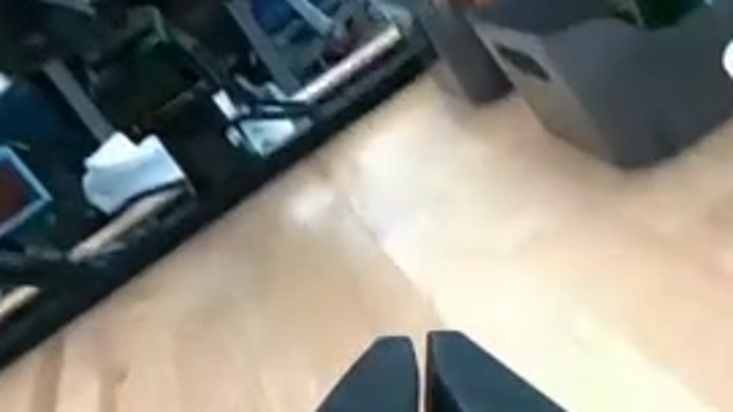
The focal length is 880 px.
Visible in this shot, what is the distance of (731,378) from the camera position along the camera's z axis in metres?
0.295

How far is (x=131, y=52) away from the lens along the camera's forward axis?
0.637 m

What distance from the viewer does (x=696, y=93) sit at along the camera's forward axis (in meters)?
0.411

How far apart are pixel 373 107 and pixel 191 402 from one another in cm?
32.5

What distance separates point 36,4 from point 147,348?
24.5 centimetres

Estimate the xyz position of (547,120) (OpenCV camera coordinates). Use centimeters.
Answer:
(10.0, -4.8, 49.7)

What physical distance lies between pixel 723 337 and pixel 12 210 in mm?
2682

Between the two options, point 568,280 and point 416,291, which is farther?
point 416,291

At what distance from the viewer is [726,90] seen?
41.6 centimetres

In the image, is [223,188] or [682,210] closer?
[682,210]

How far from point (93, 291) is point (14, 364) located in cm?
8.7

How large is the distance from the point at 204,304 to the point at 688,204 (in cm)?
32.4

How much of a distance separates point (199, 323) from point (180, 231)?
161mm

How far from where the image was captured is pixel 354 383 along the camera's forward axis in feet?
0.290

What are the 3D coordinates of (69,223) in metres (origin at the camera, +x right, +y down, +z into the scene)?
(-0.966, 0.058, 2.812)

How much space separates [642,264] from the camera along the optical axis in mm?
371

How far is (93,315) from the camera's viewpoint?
0.687 metres

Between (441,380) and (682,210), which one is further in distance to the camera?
(682,210)

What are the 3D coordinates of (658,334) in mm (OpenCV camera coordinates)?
(108, 48, 330)

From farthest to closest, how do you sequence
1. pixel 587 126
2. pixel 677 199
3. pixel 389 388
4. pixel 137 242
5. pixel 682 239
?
pixel 137 242, pixel 587 126, pixel 677 199, pixel 682 239, pixel 389 388

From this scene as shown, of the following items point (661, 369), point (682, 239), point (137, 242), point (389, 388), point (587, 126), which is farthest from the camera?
point (137, 242)

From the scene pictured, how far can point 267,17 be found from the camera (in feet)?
10.493

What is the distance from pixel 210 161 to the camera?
706mm
